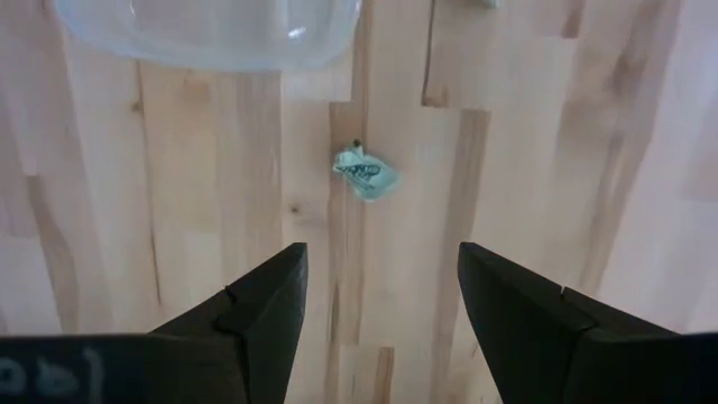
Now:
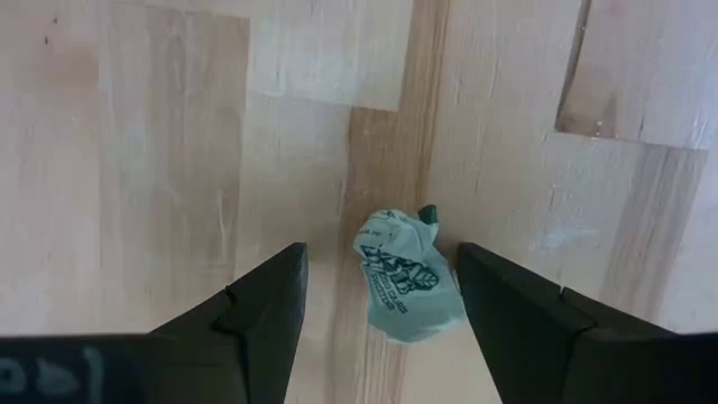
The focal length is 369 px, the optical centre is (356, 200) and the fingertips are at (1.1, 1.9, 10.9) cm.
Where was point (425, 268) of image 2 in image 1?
[370, 165]
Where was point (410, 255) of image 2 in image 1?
[360, 163]
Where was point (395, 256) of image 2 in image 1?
[354, 165]
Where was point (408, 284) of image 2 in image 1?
[368, 176]
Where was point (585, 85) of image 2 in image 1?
[432, 84]
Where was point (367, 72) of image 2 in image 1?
[335, 85]
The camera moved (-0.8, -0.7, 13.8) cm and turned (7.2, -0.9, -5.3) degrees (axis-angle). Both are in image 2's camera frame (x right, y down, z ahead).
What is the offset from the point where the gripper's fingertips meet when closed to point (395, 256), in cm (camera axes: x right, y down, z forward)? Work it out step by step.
Same point in image 1: (354, 165)
Lens distortion: small
Without the rotation = (354, 165) rotated by (-7.2, 0.9, 5.3) degrees = (361, 212)
Shift in y = 212 - 256 = -44 px
Pixels from centre = 212 - 200 = 12 px
Depth = (focal length · move down - pixels from centre · move ahead) / shift = (369 · (-0.7) - 12 · 13.8) / (-44) = (-258.3 - 165.6) / (-44) = -423.9 / (-44) = 9.6 cm
Right of the camera = (x - centre x) · depth / focal length = (395 - 356) · 9.6 / 369 = 1.0 cm
Down from the camera = (y - centre y) · depth / focal length = (256 - 200) · 9.6 / 369 = 1.5 cm
From the fingertips = (right, down, depth) - fingertips = (1.0, 1.5, 9.6) - (1.1, 1.9, 10.9) = (-0.1, -0.4, -1.3) cm
Between the fingers? yes
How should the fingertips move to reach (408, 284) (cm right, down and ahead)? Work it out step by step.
Same point in image 1: (368, 176)
Lens distortion: small
Without the rotation = (368, 176) rotated by (-7.2, 0.9, 5.3) degrees = (374, 224)
Shift in y = 224 - 284 = -60 px
Pixels from centre = 224 - 200 = 24 px
Depth = (focal length · move down - pixels from centre · move ahead) / shift = (369 · (-0.7) - 24 · 13.8) / (-60) = (-258.3 - 331.2) / (-60) = -589.5 / (-60) = 9.8 cm
Right of the camera = (x - centre x) · depth / focal length = (408 - 356) · 9.8 / 369 = 1.4 cm
Down from the camera = (y - centre y) · depth / focal length = (284 - 200) · 9.8 / 369 = 2.2 cm
From the fingertips = (right, down, depth) - fingertips = (1.4, 2.2, 9.8) - (1.1, 1.9, 10.9) = (0.3, 0.3, -1.1) cm
Between the fingers? yes
